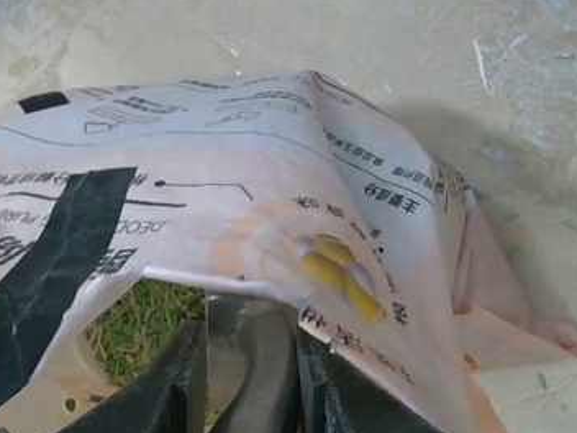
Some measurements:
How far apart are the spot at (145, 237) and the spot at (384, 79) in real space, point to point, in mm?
184 millimeters
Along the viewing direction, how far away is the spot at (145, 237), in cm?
13 centimeters
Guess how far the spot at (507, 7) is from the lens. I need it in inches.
10 inches
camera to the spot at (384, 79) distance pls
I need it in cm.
29 centimeters
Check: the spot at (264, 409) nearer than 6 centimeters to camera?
No
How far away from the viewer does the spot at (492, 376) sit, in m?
0.27 meters
